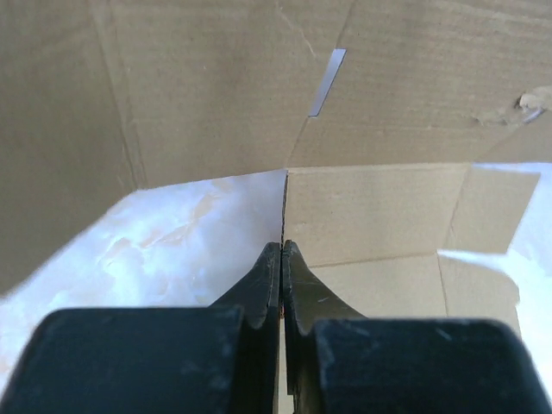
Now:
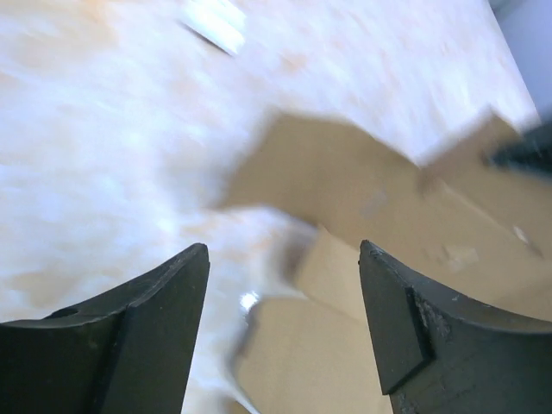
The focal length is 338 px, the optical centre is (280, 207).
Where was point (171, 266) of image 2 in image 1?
on the gripper
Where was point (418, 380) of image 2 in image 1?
on the gripper
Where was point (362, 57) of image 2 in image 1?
out of view
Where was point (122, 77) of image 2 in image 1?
out of view
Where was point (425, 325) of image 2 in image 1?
on the gripper
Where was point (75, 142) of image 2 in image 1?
out of view
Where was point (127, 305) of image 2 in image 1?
on the gripper
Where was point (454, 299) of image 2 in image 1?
on the gripper
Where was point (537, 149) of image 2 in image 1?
moved
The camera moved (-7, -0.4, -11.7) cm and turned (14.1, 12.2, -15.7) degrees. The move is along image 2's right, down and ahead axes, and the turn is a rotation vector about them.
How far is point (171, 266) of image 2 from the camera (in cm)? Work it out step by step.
Same point in image 1: it moves with the camera, so can't triangulate
Depth ≈ 11.2 cm
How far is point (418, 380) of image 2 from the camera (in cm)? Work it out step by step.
Same point in image 1: it moves with the camera, so can't triangulate
Depth ≈ 8.3 cm
